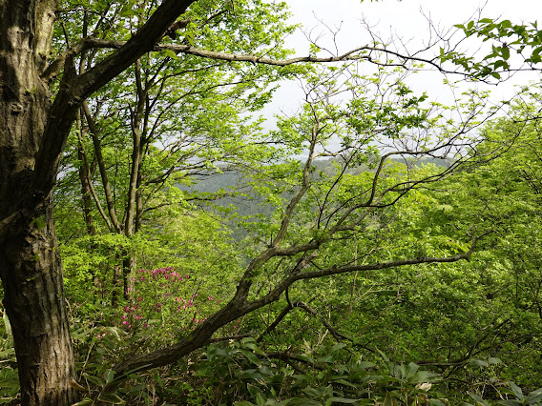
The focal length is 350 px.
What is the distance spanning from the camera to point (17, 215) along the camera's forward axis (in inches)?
68.1

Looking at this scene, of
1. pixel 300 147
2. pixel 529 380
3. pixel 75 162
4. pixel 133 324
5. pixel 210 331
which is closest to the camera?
pixel 210 331

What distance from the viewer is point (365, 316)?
4792 millimetres

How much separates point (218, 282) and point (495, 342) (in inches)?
215

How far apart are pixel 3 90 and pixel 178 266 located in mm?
4771

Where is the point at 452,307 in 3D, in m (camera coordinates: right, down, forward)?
(2.33, 1.34, 4.44)

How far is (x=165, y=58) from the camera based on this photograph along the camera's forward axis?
655 centimetres

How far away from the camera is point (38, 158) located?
1.57 m

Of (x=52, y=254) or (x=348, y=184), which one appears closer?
(x=52, y=254)

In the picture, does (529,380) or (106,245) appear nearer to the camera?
(529,380)

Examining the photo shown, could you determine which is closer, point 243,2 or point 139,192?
point 243,2

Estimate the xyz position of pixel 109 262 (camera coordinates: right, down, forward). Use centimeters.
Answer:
(-279, 103, 603)

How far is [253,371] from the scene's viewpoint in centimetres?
215

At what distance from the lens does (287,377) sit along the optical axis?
211cm

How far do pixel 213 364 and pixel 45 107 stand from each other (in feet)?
6.03

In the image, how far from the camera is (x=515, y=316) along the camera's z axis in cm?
383

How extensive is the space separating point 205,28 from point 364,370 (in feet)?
17.6

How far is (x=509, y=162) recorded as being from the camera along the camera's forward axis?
414 inches

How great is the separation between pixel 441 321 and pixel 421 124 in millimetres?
2371

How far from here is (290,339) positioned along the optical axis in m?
2.89

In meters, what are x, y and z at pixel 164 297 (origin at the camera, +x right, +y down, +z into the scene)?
(-1.48, 1.32, 4.85)

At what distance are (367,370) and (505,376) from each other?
1.43 meters

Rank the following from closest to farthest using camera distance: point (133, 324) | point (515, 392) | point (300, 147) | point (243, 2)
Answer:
point (515, 392)
point (133, 324)
point (243, 2)
point (300, 147)
